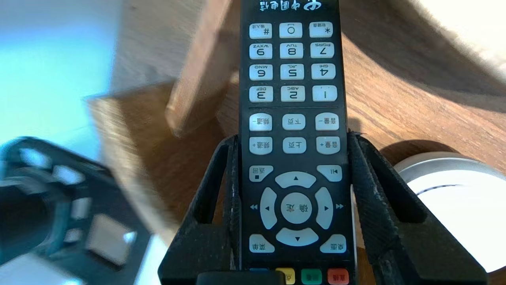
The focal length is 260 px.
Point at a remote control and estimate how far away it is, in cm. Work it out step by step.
Pixel: (292, 79)
Endpoints: (239, 142), (346, 142)
Size in the image = 346 - 239 = 107 px
True size ≈ 3.7 cm
Depth = focal length * true size / size in the image = 260 * 3.7 / 107 = 9.0 cm
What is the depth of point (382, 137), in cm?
19.1
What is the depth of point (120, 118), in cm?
14.1
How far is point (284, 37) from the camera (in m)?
0.096
